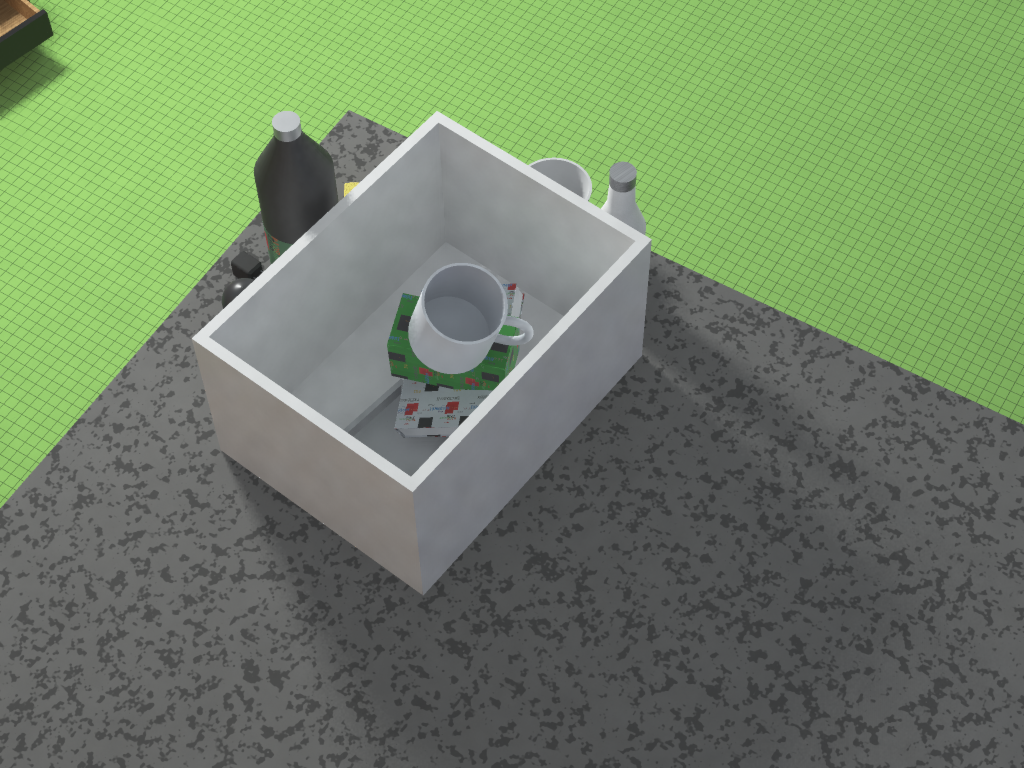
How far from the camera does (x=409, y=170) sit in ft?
6.941

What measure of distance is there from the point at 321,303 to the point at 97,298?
1359 mm

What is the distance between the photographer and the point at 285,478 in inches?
80.92

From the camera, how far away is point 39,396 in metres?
3.247

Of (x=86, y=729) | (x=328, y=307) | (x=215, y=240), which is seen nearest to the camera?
(x=86, y=729)

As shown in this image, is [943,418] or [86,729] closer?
[86,729]

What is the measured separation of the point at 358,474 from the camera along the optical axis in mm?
1905

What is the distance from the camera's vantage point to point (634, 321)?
2.112m

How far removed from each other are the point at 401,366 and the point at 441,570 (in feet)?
0.761

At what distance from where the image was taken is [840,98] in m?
3.616

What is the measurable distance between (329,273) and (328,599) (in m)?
0.362

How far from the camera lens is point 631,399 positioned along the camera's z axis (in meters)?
2.165

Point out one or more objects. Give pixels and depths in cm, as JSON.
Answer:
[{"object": "mug", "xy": [461, 319], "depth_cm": 203.8}]

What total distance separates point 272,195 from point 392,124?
158.0cm

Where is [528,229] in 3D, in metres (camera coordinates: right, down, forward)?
(0.019, -0.177, 2.144)

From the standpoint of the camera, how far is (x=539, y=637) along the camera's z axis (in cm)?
199.7

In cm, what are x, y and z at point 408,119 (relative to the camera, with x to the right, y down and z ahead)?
(-19.9, -50.7, 359.5)

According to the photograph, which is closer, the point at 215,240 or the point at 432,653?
the point at 432,653
